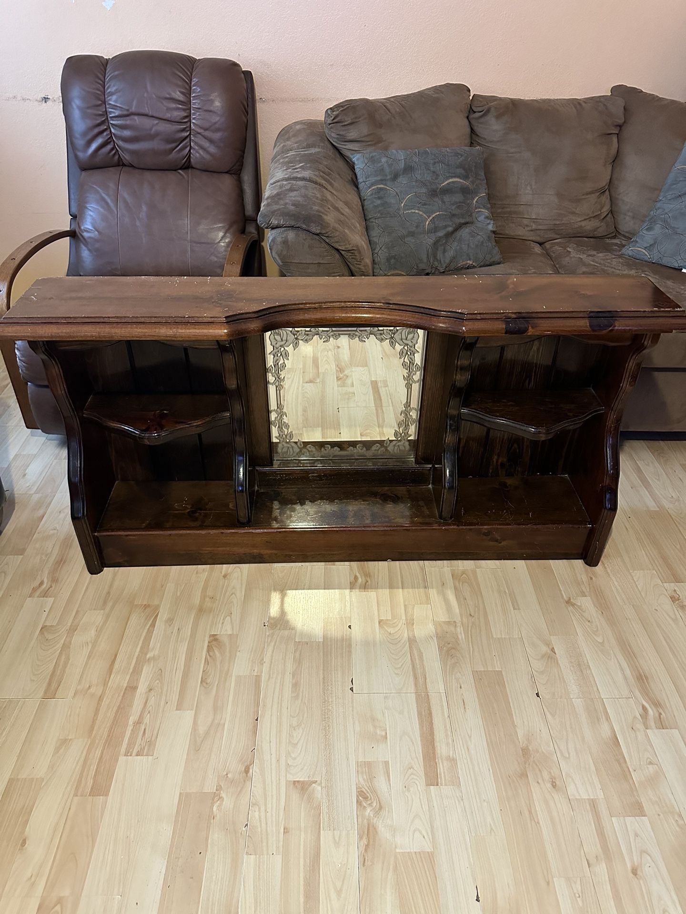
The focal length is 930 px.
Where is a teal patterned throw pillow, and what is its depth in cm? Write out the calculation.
Position in the image: (425, 210)
Opposite edges: (352, 155), (500, 262)
Span in the image = √((500 − 352)² + (262 − 155)²) = 183 px
True span ≈ 55.6 cm
Distance from the camera = focal length × true span / span in the image = 930 × 55.6 / 183 = 282.6 cm
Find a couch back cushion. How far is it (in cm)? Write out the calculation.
Position in the image: (548, 163)
Opposite edges: (517, 99), (584, 236)
Span in the image = √((584 − 517)² + (236 − 99)²) = 153 px
True span ≈ 49.5 cm
Distance from the camera = focal length × true span / span in the image = 930 × 49.5 / 153 = 300.9 cm
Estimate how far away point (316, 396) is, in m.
2.394
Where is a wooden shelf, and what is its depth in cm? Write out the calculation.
Position in the image: (342, 509)
Opposite edges: (97, 531), (587, 520)
Span in the image = √((587 − 97)² + (531 − 520)²) = 490 px
True span ≈ 129.1 cm
Distance from the camera = focal length × true span / span in the image = 930 × 129.1 / 490 = 245.0 cm
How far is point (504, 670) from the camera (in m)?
2.242
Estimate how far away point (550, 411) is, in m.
2.339
